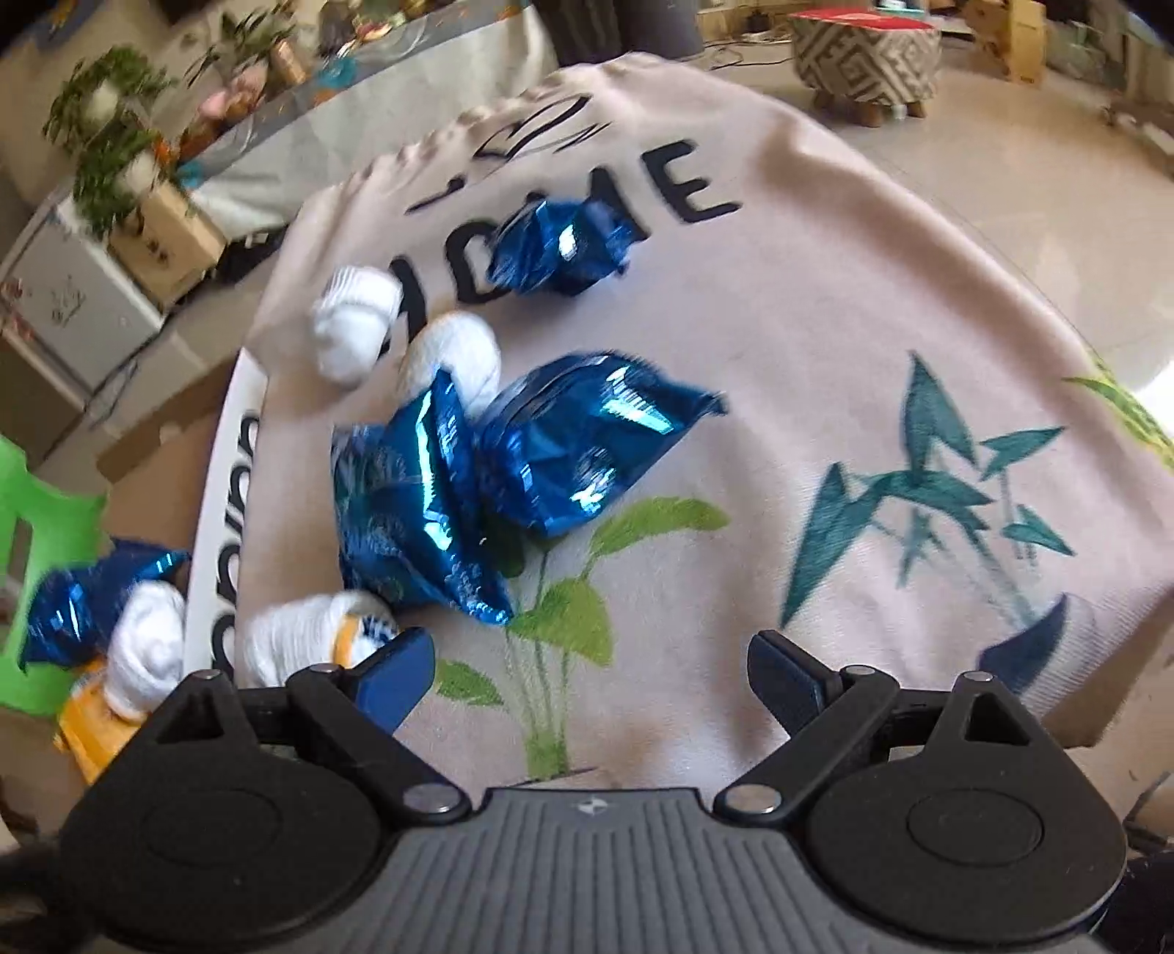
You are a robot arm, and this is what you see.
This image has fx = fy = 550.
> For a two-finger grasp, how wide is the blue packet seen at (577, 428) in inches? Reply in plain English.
Approximately 3.1 inches.
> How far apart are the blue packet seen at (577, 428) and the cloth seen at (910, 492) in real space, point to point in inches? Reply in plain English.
Estimated: 5.1 inches.
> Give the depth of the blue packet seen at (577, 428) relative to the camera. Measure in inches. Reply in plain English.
That's 7.5 inches.
